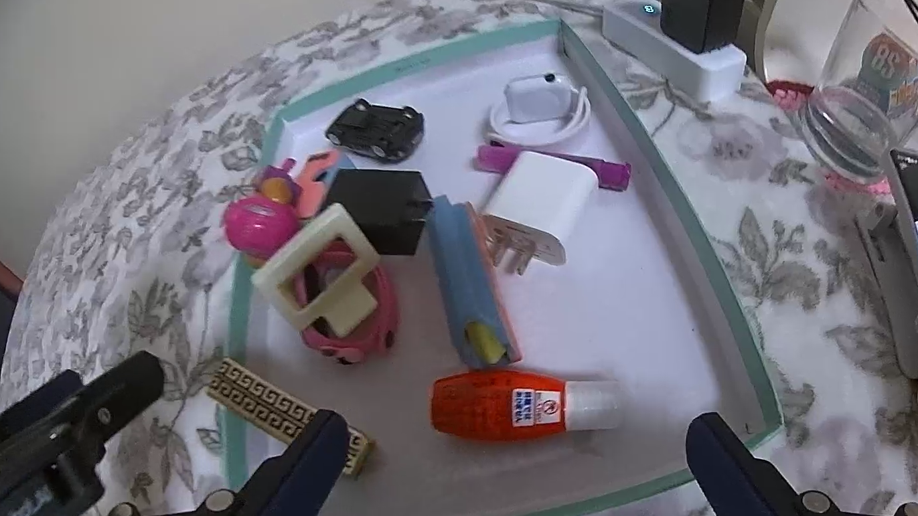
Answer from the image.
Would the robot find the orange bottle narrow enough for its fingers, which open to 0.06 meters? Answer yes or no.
Yes.
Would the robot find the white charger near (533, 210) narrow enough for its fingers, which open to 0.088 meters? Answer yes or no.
Yes.
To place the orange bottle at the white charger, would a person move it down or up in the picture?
Up.
